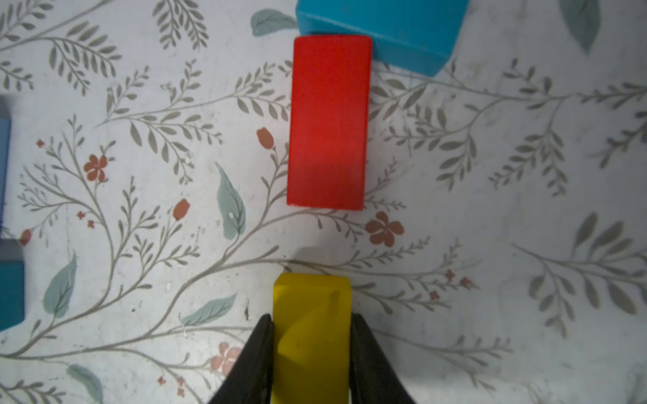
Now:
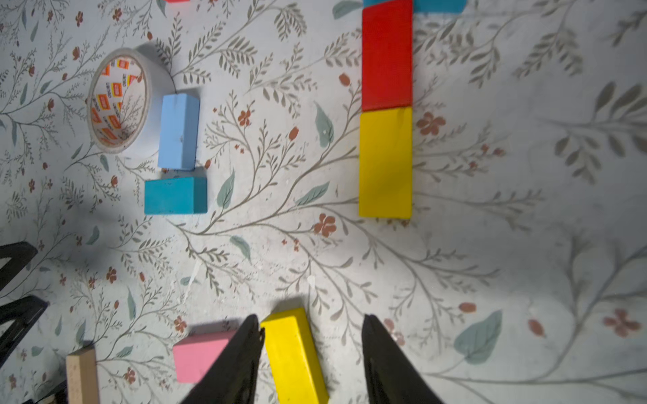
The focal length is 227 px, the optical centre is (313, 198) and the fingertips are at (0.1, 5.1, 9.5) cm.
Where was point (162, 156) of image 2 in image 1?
out of view
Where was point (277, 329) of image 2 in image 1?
out of view
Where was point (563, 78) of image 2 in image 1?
[545, 198]
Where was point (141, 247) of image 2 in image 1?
out of view
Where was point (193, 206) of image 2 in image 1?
out of view
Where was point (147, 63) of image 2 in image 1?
out of view
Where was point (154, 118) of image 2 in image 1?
out of view
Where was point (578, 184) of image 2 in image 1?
[550, 336]
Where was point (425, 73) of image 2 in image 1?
[381, 153]
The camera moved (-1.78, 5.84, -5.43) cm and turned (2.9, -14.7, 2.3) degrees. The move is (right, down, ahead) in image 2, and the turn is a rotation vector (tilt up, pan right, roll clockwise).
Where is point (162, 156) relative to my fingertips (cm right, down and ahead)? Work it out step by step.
Same point in image 1: out of view, so can't triangulate
Depth ≈ 19.9 cm
Right of the camera ≈ -13.2 cm
Down from the camera ≈ -3.4 cm
Offset = (right, down, depth) - fingertips = (-13.2, -3.4, 19.9) - (0.1, 5.1, 9.5) = (-13.3, -8.5, 10.4) cm
Between the fingers? no
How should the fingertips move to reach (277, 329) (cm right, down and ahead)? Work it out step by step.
Same point in image 1: out of view, so can't triangulate
Depth ≈ 15.6 cm
Right of the camera ≈ -2.5 cm
Down from the camera ≈ 8.5 cm
Offset = (right, down, depth) - fingertips = (-2.5, 8.5, 15.6) - (0.1, 5.1, 9.5) = (-2.6, 3.4, 6.1) cm
Between the fingers? no
